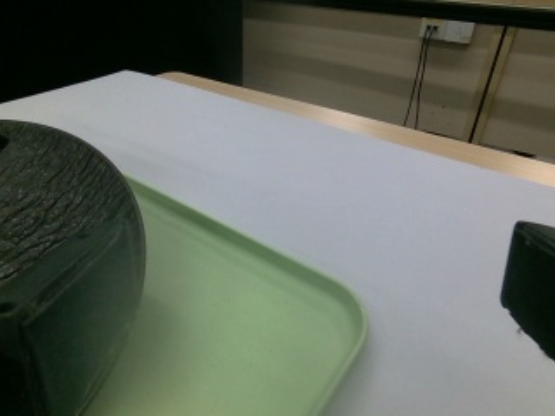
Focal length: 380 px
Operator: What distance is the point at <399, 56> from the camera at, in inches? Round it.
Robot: 56 in from the camera.
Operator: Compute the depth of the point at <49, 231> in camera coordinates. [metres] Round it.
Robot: Close to 0.22 m.
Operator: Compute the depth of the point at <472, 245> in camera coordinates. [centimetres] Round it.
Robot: Somewhere near 28 cm.
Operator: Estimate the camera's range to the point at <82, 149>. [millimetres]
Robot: The depth is 228 mm.
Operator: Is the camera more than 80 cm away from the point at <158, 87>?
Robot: no
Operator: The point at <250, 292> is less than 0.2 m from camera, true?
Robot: no
